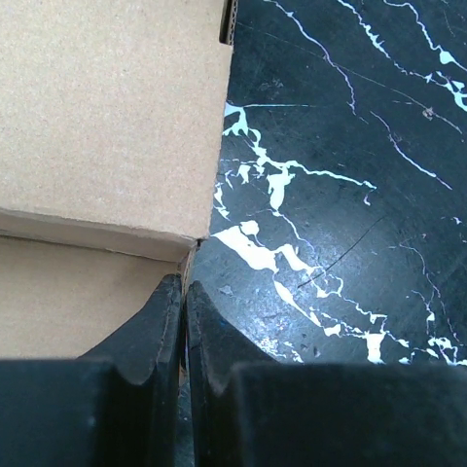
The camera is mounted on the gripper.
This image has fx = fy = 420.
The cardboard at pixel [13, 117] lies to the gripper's left.
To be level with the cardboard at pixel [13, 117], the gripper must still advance 0.9 inches.
